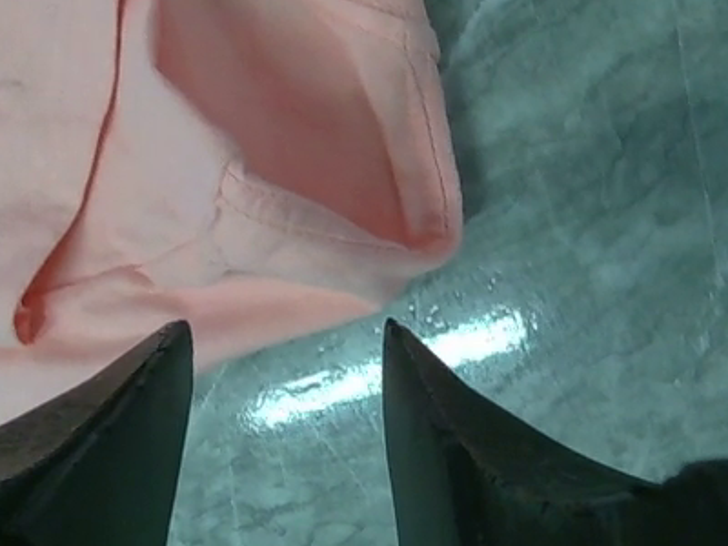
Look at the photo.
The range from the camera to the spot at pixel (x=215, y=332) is 22 cm.
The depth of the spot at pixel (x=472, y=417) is 10 cm.
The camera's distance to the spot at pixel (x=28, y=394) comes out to 28 cm.
